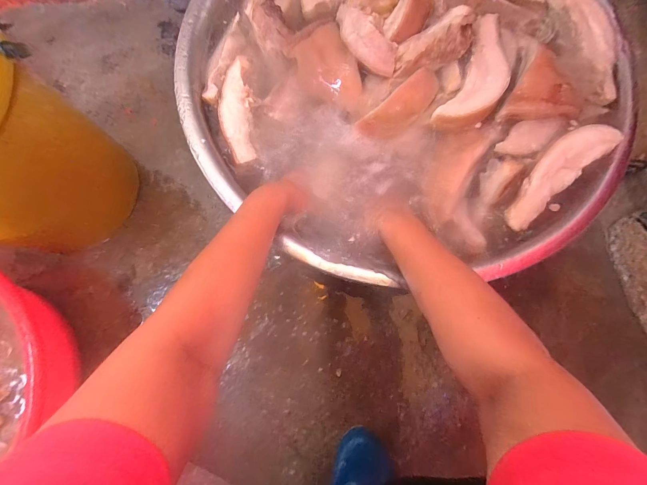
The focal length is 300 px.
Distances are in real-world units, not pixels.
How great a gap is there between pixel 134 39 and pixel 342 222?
2.236 ft

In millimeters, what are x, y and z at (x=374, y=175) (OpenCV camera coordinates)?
(69, -91, 405)

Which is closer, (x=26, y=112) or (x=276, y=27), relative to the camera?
(x=26, y=112)

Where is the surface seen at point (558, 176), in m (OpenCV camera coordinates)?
(0.315, -0.088, 0.403)

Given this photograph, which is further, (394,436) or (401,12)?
(394,436)

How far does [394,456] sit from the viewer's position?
0.489 m

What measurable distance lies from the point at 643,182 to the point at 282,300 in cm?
75.2

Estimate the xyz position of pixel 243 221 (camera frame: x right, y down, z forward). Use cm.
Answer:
(-8.2, -2.2, 30.7)

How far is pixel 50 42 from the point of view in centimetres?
64.1

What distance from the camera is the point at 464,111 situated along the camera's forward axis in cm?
41.5

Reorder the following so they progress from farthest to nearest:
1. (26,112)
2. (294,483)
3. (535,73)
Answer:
(294,483) > (535,73) > (26,112)

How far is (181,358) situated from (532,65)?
1.823 ft

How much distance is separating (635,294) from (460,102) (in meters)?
0.500

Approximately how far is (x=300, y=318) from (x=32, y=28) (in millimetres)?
839

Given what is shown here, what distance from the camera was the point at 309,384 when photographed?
0.521m

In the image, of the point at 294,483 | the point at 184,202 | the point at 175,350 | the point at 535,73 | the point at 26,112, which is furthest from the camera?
the point at 184,202

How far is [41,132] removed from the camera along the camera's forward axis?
38.8 centimetres

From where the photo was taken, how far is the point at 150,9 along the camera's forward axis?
68.3cm

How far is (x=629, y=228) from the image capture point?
1.826ft

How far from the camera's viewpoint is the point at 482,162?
1.377 feet

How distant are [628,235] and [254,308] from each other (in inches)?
27.82

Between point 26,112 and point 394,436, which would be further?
point 394,436

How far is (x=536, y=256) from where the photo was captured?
0.375m
